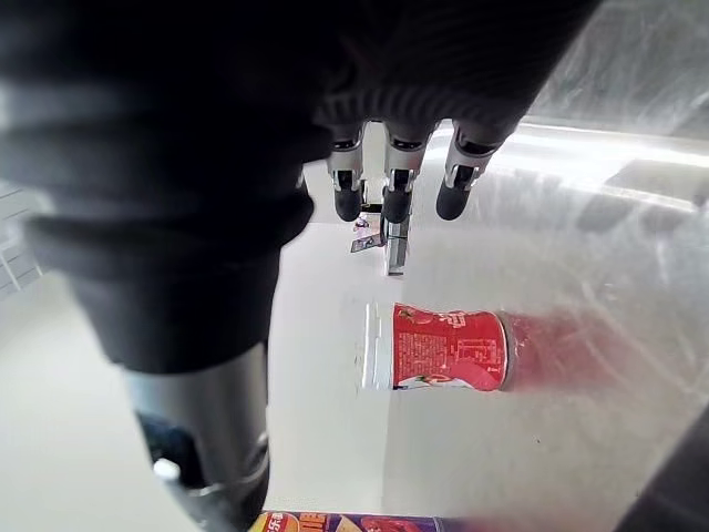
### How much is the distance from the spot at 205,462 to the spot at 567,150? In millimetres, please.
216 millimeters

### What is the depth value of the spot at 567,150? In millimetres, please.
183 millimeters

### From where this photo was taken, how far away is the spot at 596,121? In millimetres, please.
161 millimeters

